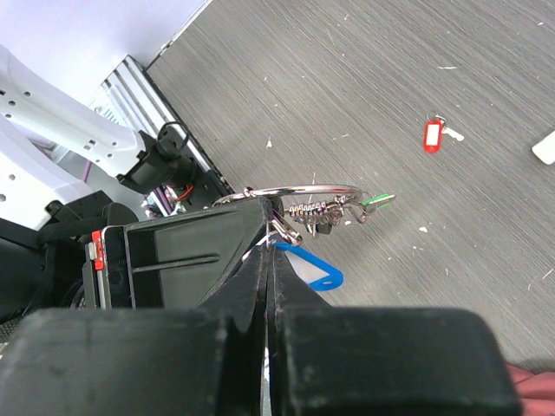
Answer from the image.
what depth is point (106, 47) at
Answer: about 68.8 cm
I want to know how far point (140, 237) is from the camera.
Answer: about 17.9 cm
Estimate depth: point (413, 226).
Answer: about 48.6 cm
If you measured from the camera, would point (431, 228) or point (280, 100) be closer?
Answer: point (431, 228)
What depth would a depth sensor at the camera report for point (73, 181)?
Answer: about 29.7 cm
